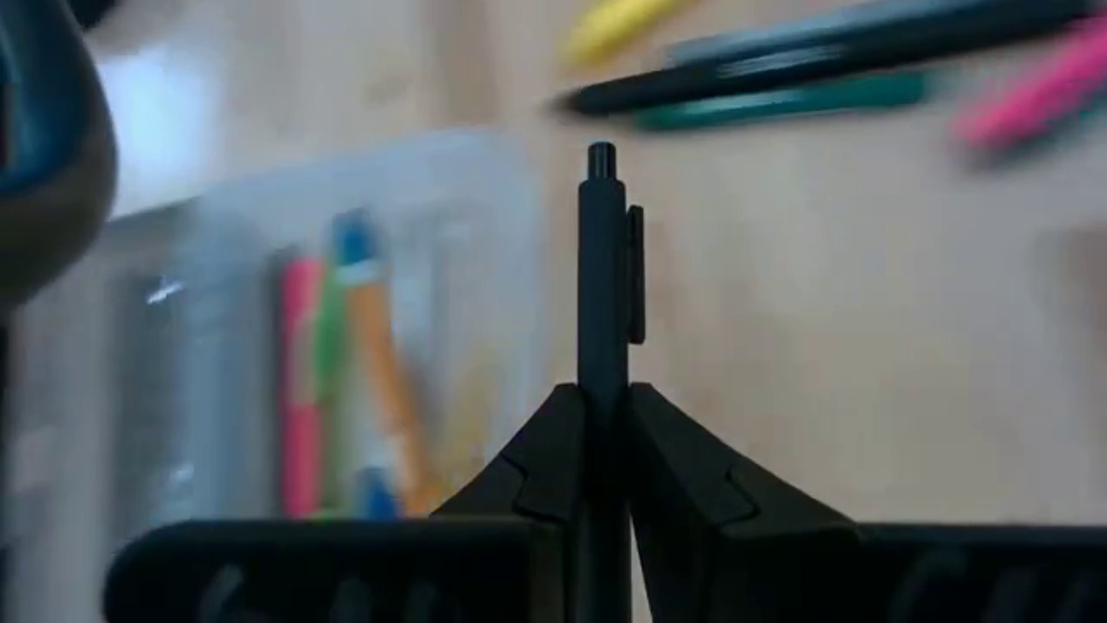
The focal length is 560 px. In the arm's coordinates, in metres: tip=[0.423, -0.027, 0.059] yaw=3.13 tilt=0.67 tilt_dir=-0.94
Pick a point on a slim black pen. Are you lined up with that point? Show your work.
Slim black pen: pixel (604, 260)
Spot straight below the gripper: (681, 413)
Offset right in the image ≈ 0.003 m
Offset up in the image ≈ 0.029 m
Image right, in the arm's axes = (cos(yaw), sin(yaw)) = (cos(3.13), sin(3.13)) = (-1.000, 0.012)
Image up, in the arm's axes = (-sin(yaw), cos(yaw)) = (-0.012, -1.000)
Move = offset right * image right + offset up * image up = 0.003 * (-1.000, 0.012) + 0.029 * (-0.012, -1.000) = (-0.003, -0.029) m
Goal = tip + move = (0.423, -0.027) + (-0.003, -0.029) = (0.420, -0.056) m
Length of the move = sqrt((-0.003)^2 + (-0.029)^2) = 0.029 m
Lined up (within 0.02 m)? 0.029 >= 0.02, so no
